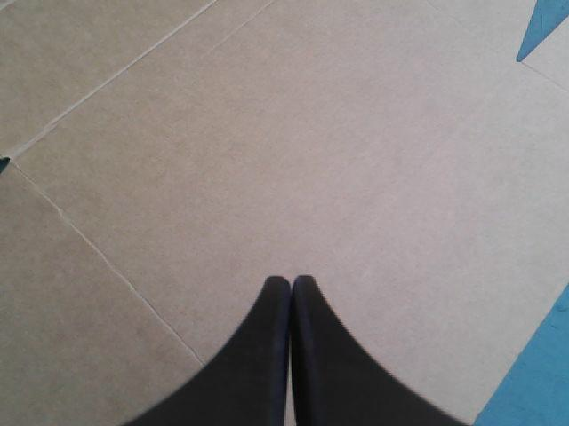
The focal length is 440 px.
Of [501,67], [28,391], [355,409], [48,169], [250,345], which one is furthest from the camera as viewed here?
[501,67]

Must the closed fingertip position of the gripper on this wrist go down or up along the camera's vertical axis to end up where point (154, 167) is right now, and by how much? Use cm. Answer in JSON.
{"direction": "up", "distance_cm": 4.7}

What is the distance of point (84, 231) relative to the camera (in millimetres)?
246

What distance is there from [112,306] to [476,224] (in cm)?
21.0

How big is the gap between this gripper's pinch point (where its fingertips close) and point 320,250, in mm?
129

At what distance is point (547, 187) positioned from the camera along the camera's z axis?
272mm

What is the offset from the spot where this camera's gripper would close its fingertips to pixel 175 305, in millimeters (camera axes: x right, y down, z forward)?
(-59, 28, 112)

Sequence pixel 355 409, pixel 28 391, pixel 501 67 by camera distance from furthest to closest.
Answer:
pixel 501 67
pixel 28 391
pixel 355 409

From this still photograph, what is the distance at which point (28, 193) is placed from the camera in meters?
0.251

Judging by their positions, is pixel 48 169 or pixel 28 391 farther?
pixel 48 169

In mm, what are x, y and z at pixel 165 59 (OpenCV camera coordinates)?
(-77, -87, 288)

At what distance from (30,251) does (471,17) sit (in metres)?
0.322

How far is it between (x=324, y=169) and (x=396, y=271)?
0.238 feet

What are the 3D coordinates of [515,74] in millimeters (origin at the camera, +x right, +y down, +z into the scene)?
(157, -81, 301)

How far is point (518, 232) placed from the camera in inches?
10.26

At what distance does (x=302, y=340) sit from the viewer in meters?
0.086

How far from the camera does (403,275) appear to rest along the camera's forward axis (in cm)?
24.7

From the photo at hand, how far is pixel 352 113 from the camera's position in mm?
283

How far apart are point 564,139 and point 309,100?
166mm

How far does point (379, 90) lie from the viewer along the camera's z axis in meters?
0.290

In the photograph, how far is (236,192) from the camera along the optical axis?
0.260 meters

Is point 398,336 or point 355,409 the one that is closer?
point 355,409

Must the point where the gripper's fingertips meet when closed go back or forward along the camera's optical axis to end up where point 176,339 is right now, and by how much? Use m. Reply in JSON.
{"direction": "forward", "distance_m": 0.107}

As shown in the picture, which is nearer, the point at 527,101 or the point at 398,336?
the point at 398,336

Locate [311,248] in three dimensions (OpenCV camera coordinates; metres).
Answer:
(0.016, 0.032, 0.250)

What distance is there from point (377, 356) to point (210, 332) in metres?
0.088

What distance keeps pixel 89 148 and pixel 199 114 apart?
0.223 feet
